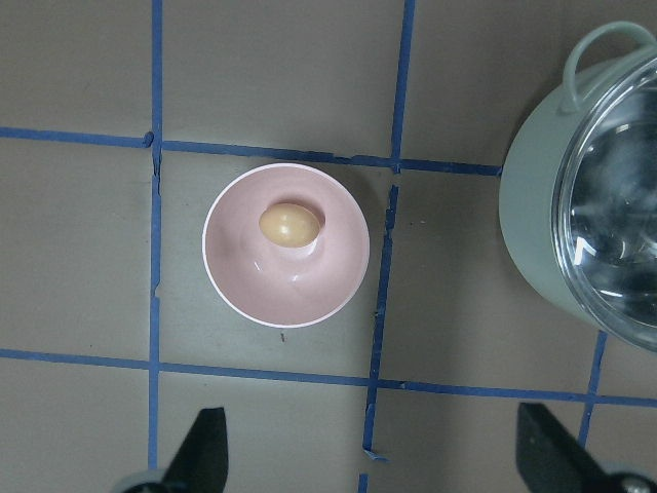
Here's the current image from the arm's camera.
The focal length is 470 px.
### What gripper opening do I need for the small tan-brown oval egg? A rough figure will do.
0.06 m.

### Estimate depth: the small tan-brown oval egg. A rough figure will do.
0.44 m.

### Guess how far the lid located at column 606, row 190 is from the lens. A rough figure will do.
0.44 m.

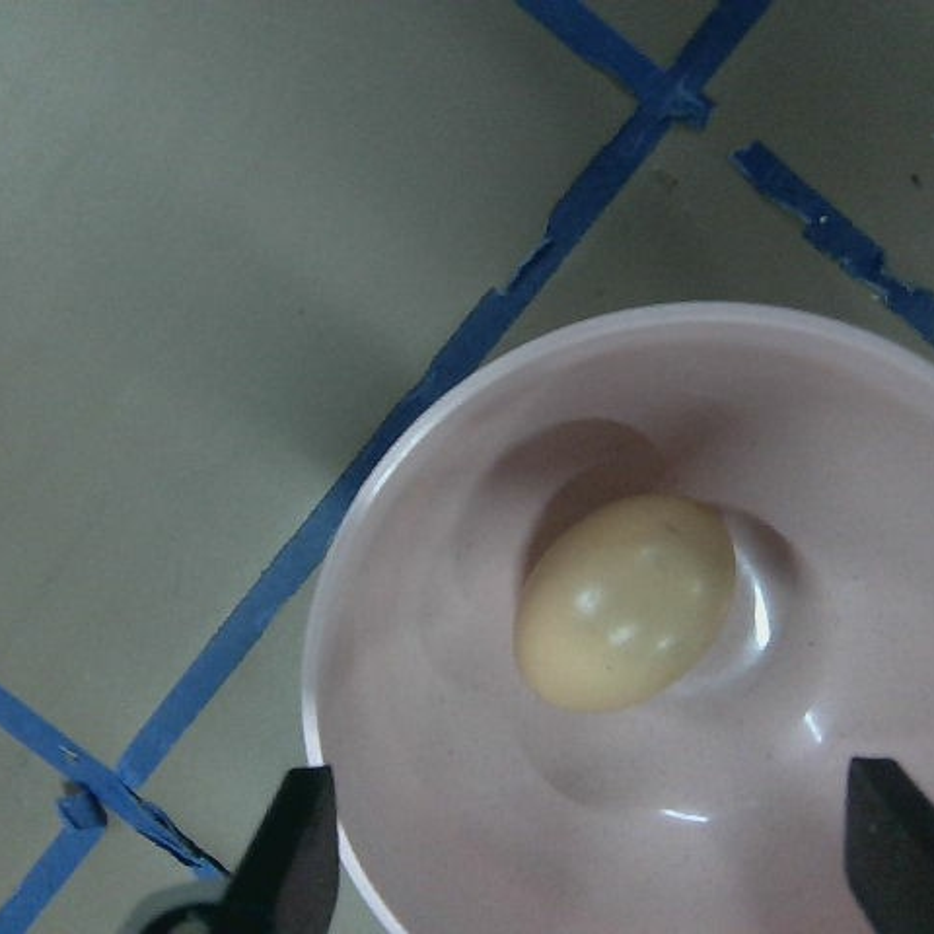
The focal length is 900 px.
### What gripper opening do I need for the egg? A rough figure will do.
0.06 m.

### Estimate depth: the egg. A rough figure will do.
0.19 m.

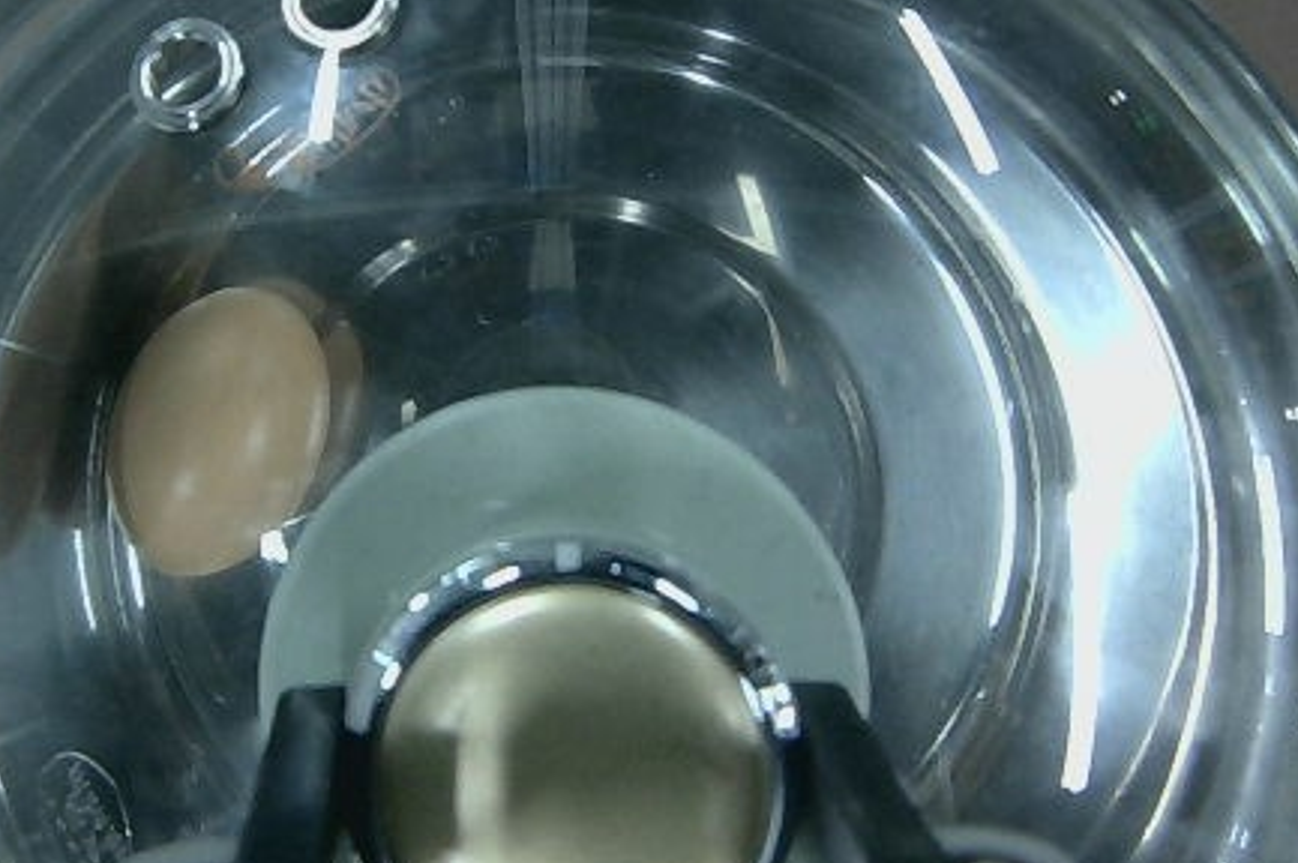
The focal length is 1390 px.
### Estimate depth: the small tan-brown oval egg located at column 220, row 424. A rough figure will do.
0.26 m.

